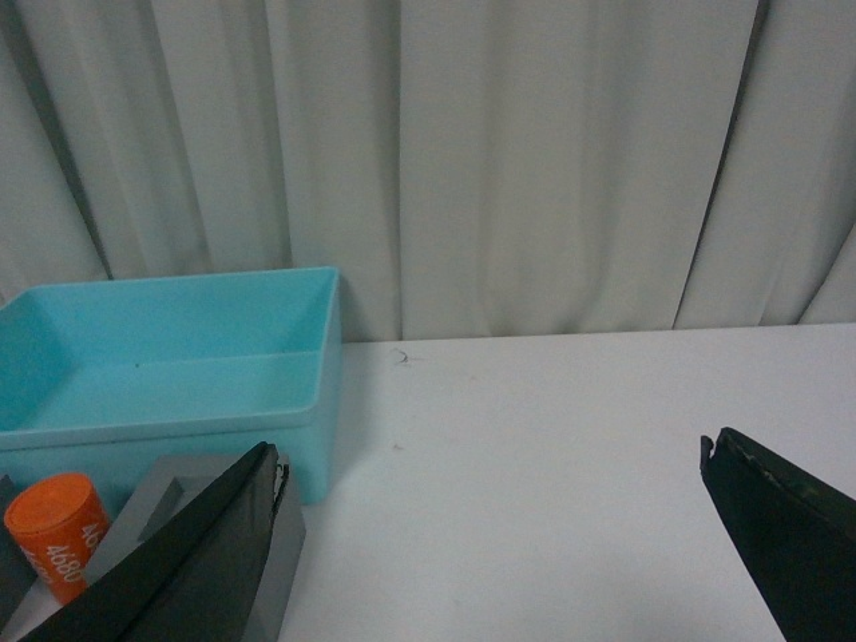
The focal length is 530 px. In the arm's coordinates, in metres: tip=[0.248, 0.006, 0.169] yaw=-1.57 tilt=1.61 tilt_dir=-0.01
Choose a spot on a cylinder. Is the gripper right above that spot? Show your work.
Cylinder: pixel (55, 534)
Where the gripper would land: below the picture
Offset right in the picture ~ -0.235 m
Offset up in the picture ~ 0.142 m
Picture right, in the arm's axes = (cos(yaw), sin(yaw)) = (cos(-1.57), sin(-1.57)) = (0.001, -1.000)
Picture up, in the arm's axes = (-sin(yaw), cos(yaw)) = (1.000, 0.001)
Move = offset right * picture right + offset up * picture up = -0.235 * (0.001, -1.000) + 0.142 * (1.000, 0.001) = (0.142, 0.235) m
New position = tip + move = (0.248, 0.006) + (0.142, 0.235) = (0.390, 0.241) m
Distance to move = sqrt(0.142**2 + 0.235**2) = 0.275 m
Lined up (within 0.02 m)? 0.275 >= 0.02, so no
